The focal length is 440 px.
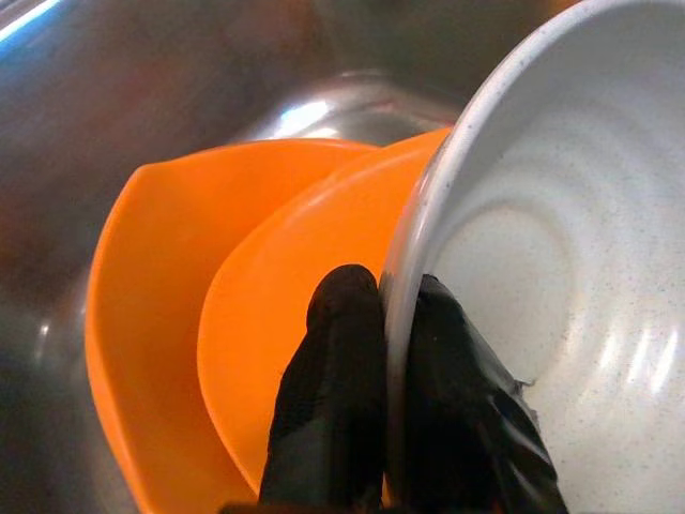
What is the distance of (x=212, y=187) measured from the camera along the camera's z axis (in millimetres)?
222

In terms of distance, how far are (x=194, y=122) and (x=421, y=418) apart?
0.919ft

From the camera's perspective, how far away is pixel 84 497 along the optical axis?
0.215 m

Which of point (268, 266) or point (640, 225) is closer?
point (640, 225)

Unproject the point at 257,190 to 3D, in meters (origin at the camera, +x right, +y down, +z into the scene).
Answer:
(-0.048, -0.038, 0.233)

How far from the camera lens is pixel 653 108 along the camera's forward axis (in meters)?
0.118

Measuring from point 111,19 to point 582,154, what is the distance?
255 mm

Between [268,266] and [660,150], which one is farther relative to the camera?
[268,266]

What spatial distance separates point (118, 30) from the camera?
9.59 inches

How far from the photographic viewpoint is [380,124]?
0.305m

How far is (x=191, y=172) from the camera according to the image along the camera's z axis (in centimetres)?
21.6

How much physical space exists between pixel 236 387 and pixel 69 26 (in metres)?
0.216

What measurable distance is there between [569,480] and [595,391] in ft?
0.099

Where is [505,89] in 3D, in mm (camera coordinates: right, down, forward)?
(24, -26, 66)

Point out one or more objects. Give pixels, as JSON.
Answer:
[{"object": "orange bowl", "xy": [278, 322]}]

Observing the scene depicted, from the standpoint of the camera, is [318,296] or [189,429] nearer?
[318,296]

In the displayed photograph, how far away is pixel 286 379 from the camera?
63mm

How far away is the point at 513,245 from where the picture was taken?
0.128m
